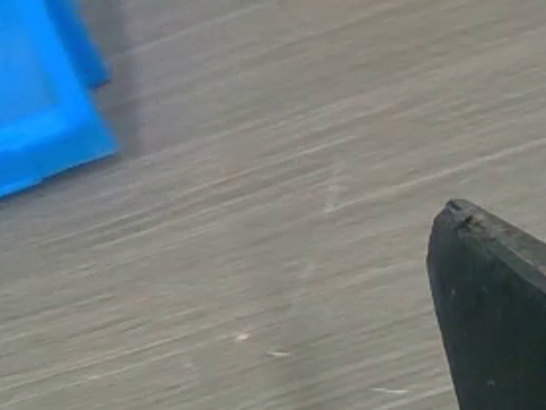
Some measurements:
- how far point (383, 40) from point (142, 399)
[1] 85 millimeters [2] 54 millimeters [3] 207 millimeters [4] 132 millimeters
- [3] 207 millimeters
- Camera-to-point (515, 79) range?
[1] 217 millimeters [2] 406 millimeters
- [2] 406 millimeters
- Kindly provide the distance between point (515, 79) and point (338, 267).
[1] 207 millimeters [2] 123 millimeters
- [2] 123 millimeters
- Less than 270 millimeters between the lens and point (142, 399)?
[1] No [2] Yes
- [1] No
